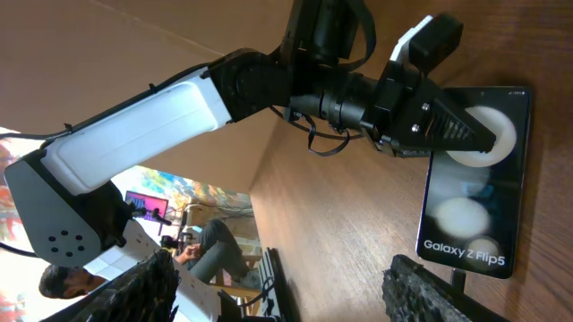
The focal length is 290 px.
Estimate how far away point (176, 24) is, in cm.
75.4
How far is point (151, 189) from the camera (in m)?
2.561
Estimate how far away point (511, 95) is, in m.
0.260
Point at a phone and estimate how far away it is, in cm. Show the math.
Pixel: (474, 182)
Opposite edges: (463, 268), (488, 86)
Size in pixels = √((488 − 463)² + (268 − 86)²) = 184 px
Physical size ≈ 17.1 cm
Depth = focal length × physical size ÷ size in pixels = 290 × 17.1 ÷ 184 = 27.0 cm
